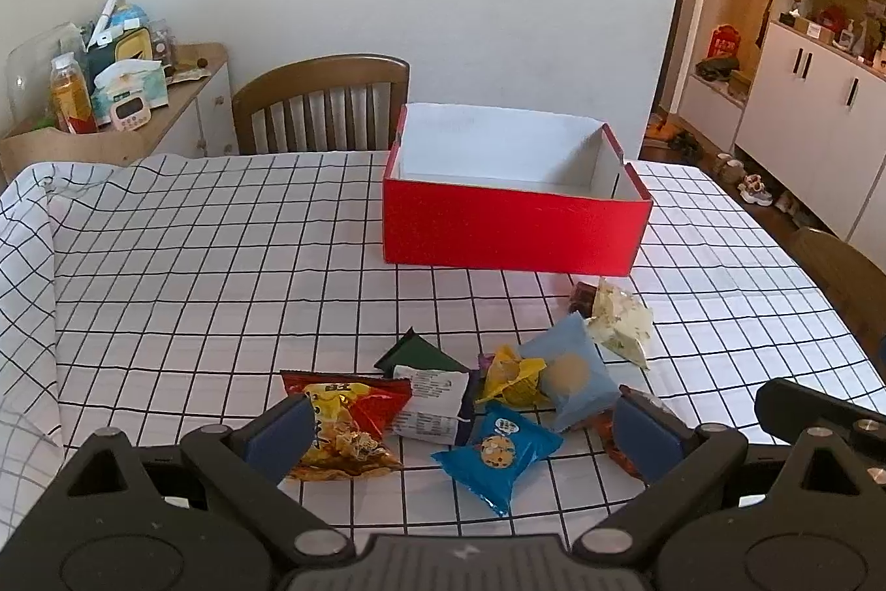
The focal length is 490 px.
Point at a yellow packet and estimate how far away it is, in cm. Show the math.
Position in the image: (510, 378)
Endpoints: (488, 371), (538, 382)
Size in pixels = √((538 − 488)² + (382 − 371)²) = 51 px
Real size ≈ 4.2 cm
Distance = focal length × real size / size in pixels = 490 × 4.2 / 51 = 40.4 cm
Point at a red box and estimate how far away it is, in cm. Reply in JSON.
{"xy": [547, 210], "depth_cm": 47.8}
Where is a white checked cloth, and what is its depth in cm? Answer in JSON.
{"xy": [148, 298], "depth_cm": 45.5}
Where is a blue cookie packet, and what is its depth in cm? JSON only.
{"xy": [507, 443], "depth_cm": 33.4}
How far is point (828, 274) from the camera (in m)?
0.650
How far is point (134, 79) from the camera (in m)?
0.728
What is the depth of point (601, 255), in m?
0.523
